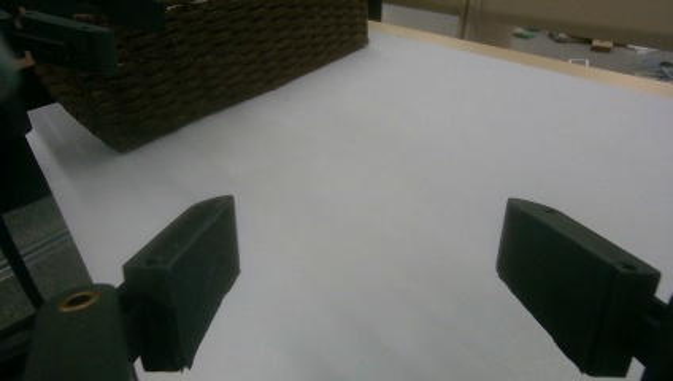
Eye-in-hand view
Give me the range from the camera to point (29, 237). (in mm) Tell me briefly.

I'd estimate 1192 millimeters.

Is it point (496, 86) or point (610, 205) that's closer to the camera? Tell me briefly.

Point (610, 205).

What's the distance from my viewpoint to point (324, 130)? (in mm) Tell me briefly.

346 millimeters or so.

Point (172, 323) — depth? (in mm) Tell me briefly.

It's about 67 millimeters away.

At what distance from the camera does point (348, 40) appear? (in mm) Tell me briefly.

The camera is 480 millimeters from point (348, 40).

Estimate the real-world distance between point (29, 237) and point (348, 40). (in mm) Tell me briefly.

It's about 1349 millimeters.

